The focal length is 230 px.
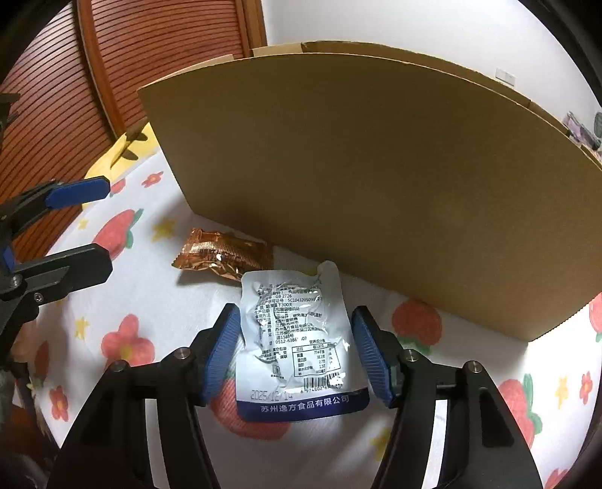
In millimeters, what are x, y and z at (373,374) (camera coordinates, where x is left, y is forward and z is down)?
(-31, 77, 49)

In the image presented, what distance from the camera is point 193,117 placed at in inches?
3.84

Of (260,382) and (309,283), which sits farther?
(309,283)

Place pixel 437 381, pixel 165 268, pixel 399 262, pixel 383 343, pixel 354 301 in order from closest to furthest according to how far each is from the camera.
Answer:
pixel 437 381 < pixel 383 343 < pixel 399 262 < pixel 354 301 < pixel 165 268

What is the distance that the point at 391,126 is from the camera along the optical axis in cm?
6.0

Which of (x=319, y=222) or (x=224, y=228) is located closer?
(x=319, y=222)

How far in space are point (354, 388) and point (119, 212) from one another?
0.289m

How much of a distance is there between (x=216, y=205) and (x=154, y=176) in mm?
166

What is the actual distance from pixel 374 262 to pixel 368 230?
0.082 ft

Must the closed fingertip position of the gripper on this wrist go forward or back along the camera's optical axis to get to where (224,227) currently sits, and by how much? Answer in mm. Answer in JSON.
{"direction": "forward", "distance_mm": 52}

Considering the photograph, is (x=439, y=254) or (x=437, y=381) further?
(x=439, y=254)

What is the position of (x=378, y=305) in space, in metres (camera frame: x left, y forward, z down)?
(-0.050, 0.130, 0.034)

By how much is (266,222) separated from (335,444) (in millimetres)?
135

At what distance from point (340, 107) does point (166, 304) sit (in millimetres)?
155

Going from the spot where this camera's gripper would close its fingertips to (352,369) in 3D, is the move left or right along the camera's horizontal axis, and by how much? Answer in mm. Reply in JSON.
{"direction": "right", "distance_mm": 28}

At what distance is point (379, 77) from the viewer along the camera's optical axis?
1.93 inches

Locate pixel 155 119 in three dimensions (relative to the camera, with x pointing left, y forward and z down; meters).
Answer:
(0.090, 0.113, -0.084)

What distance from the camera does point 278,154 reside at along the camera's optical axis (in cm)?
9.3

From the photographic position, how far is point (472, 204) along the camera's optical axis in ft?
0.206

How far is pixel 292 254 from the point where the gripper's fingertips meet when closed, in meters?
0.044

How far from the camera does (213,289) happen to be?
147mm

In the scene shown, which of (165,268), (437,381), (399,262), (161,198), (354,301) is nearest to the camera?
(437,381)

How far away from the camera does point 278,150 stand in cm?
9.2

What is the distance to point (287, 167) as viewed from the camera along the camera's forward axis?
0.321 ft

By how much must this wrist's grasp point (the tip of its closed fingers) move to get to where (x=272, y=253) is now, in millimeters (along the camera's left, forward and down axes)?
(17, 31, -33)

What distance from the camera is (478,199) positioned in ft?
0.196

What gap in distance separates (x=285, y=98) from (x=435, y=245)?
0.085 meters
